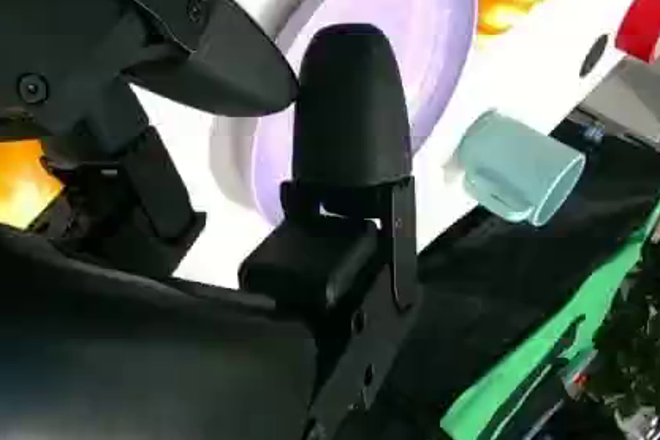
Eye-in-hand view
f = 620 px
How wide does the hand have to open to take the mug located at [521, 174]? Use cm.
Approx. 11.0 cm.
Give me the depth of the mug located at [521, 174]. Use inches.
Approx. 21.5 in.
